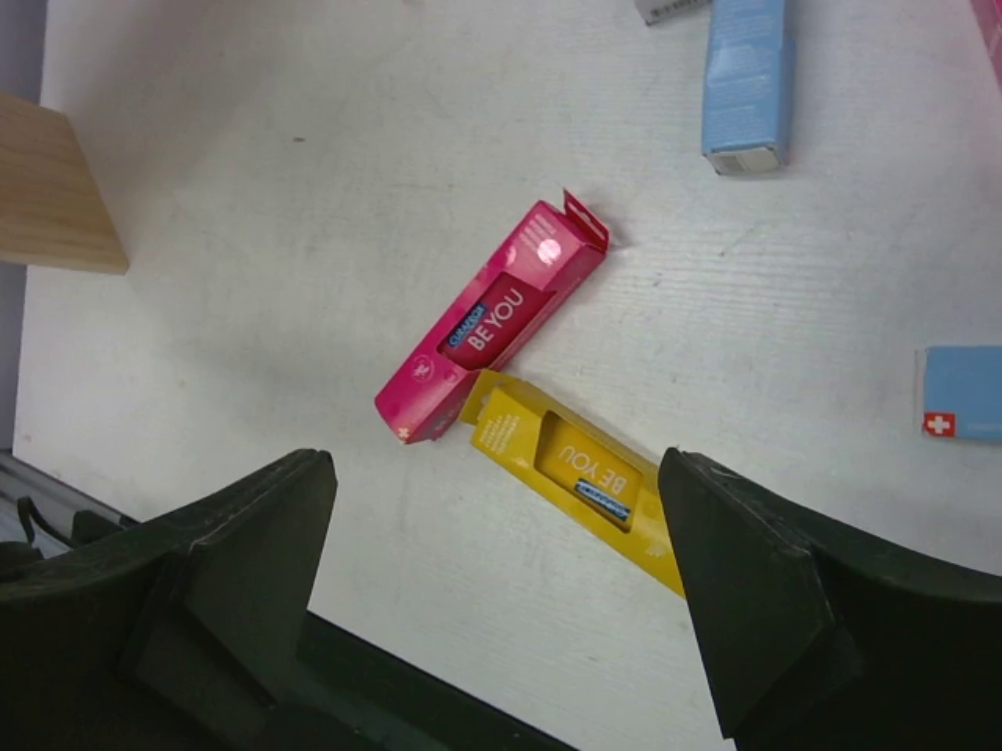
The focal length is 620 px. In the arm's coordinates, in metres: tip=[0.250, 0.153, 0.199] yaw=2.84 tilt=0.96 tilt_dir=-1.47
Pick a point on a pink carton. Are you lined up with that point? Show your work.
Pink carton: pixel (555, 249)
Going straight down, the gripper lands at: (674, 407)
Error right in the picture ≈ -0.056 m
Error up in the picture ≈ 0.082 m
Picture right, in the arm's axes = (cos(yaw), sin(yaw)) = (cos(2.84), sin(2.84)) = (-0.955, 0.297)
Picture up, in the arm's axes = (-sin(yaw), cos(yaw)) = (-0.297, -0.955)
Move = error right * picture right + error up * picture up = -0.056 * (-0.955, 0.297) + 0.082 * (-0.297, -0.955) = (0.029, -0.095) m
Target = tip + move = (0.250, 0.153) + (0.029, -0.095) = (0.279, 0.058) m
Distance to move = sqrt(0.029^2 + (-0.095)^2) = 0.099 m
Lined up (within 0.02 m)? 0.099 >= 0.02, so no
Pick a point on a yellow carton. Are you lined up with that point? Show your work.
Yellow carton: pixel (575, 465)
Going straight down, the gripper lands at: (674, 407)
Error right in the picture ≈ -0.048 m
Error up in the picture ≈ -0.032 m
Picture right, in the arm's axes = (cos(yaw), sin(yaw)) = (cos(2.84), sin(2.84)) = (-0.955, 0.297)
Picture up, in the arm's axes = (-sin(yaw), cos(yaw)) = (-0.297, -0.955)
Move = error right * picture right + error up * picture up = -0.048 * (-0.955, 0.297) + (-0.032) * (-0.297, -0.955) = (0.055, 0.016) m
Target = tip + move = (0.250, 0.153) + (0.055, 0.016) = (0.305, 0.169) m
Distance to move = sqrt(0.055^2 + 0.016^2) = 0.057 m
Lined up (within 0.02 m)? 0.057 >= 0.02, so no
